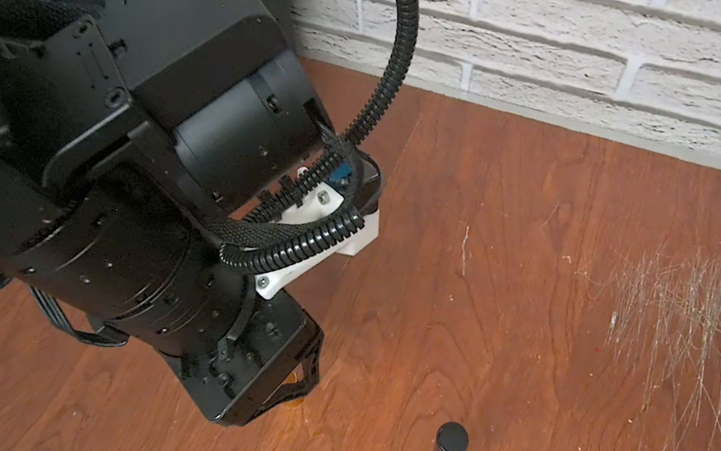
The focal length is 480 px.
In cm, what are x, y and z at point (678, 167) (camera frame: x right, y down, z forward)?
(32.8, -5.6, 46.7)

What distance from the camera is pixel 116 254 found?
18.8cm

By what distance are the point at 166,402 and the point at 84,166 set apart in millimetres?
288

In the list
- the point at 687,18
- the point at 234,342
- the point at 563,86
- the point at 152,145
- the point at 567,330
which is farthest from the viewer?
the point at 563,86

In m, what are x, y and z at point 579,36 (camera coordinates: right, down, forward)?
(0.221, -0.175, 0.481)

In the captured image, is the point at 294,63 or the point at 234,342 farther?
the point at 234,342

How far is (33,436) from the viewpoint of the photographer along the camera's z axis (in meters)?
0.40

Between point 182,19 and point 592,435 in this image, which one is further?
point 592,435

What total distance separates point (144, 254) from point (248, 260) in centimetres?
3.8

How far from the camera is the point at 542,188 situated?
0.47 meters

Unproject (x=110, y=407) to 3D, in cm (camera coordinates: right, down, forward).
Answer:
(-20.0, 14.0, 40.5)

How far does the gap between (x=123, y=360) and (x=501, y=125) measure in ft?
1.39

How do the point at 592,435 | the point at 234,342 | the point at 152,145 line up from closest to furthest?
the point at 152,145
the point at 234,342
the point at 592,435

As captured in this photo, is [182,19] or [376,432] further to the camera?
[376,432]

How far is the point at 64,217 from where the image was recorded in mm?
170

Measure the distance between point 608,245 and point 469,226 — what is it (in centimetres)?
13.1

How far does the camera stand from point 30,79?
6.28 inches

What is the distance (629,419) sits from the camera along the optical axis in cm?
34.3

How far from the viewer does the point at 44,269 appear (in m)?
0.18

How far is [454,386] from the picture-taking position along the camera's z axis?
37.6 cm

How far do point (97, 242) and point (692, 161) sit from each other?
564 millimetres

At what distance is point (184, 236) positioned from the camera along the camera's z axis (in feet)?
0.69

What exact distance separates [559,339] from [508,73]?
0.29 m
